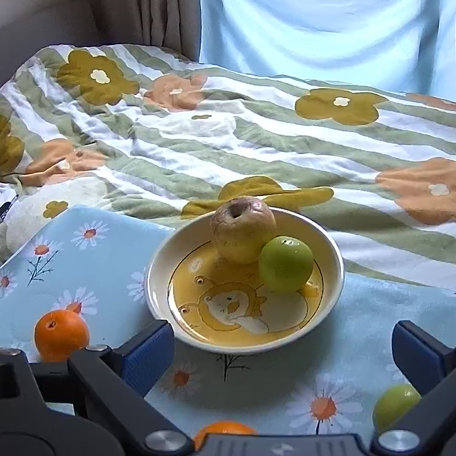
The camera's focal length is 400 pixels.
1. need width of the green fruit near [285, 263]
Probably around 5.3 cm.
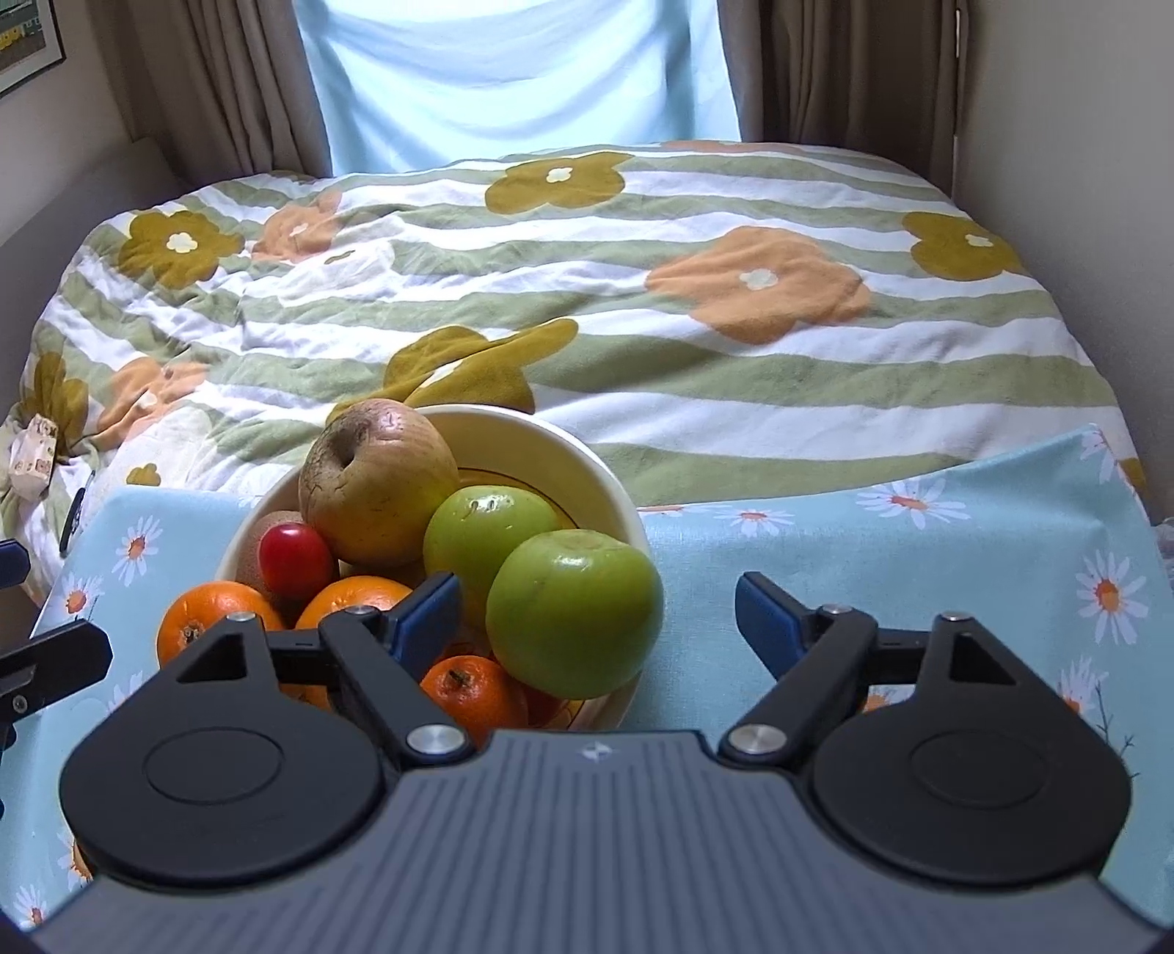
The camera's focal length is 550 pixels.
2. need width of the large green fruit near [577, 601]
Probably around 4.8 cm.
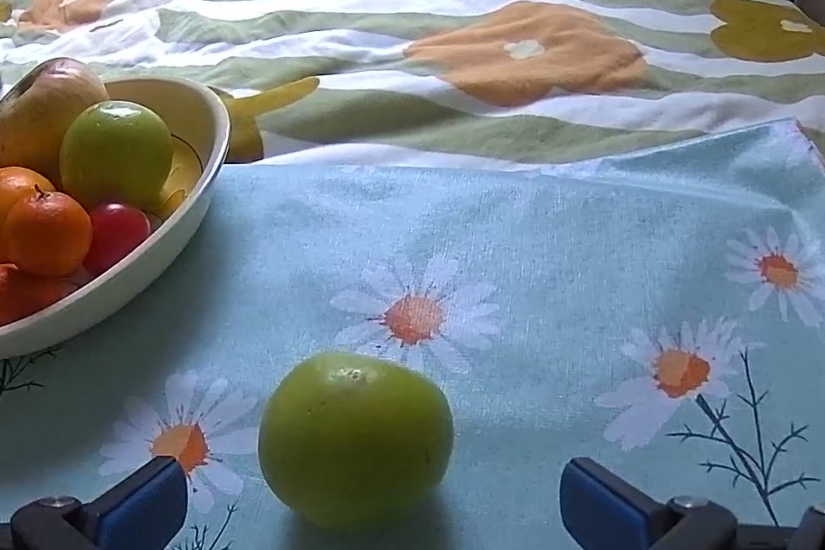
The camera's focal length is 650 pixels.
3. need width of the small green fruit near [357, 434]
Probably around 5.0 cm.
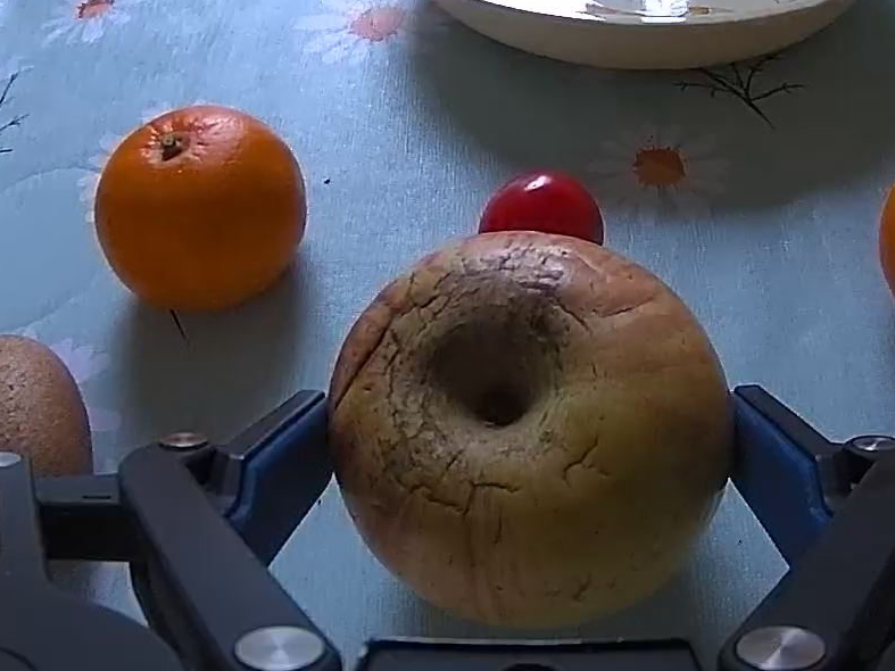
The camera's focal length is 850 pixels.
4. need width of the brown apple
Probably around 6.3 cm.
